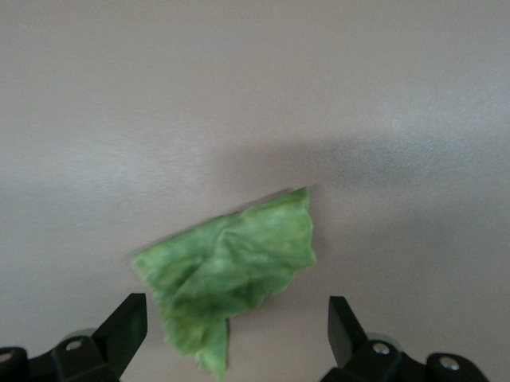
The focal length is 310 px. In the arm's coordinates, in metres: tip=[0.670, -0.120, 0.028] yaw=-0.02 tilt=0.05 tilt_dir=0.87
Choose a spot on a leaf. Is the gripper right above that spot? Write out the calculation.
Leaf: at (230, 266)
Going straight down, the gripper lands at: (239, 296)
Error right in the image ≈ -0.005 m
Error up in the image ≈ 0.019 m
Image right, in the arm's axes = (cos(yaw), sin(yaw)) = (cos(-0.02), sin(-0.02)) = (1.000, -0.020)
Image up, in the arm's axes = (-sin(yaw), cos(yaw)) = (0.020, 1.000)
Move = error right · image right + error up · image up = -0.005 · (1.000, -0.020) + 0.019 · (0.020, 1.000) = (-0.005, 0.019) m
Target = tip + move = (0.670, -0.120) + (-0.005, 0.019) = (0.665, -0.101) m
Distance to move = √((-0.005)² + 0.019²) = 0.01965 m
Lined up (within 0.02 m)? 0.01965 < 0.02, so yes
